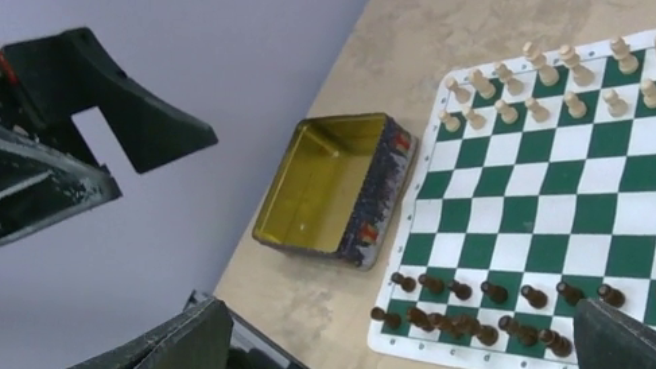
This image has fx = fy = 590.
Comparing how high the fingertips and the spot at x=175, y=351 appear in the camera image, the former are higher.
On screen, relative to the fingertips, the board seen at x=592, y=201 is higher.
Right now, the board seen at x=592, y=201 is 396 millimeters from the gripper tips.
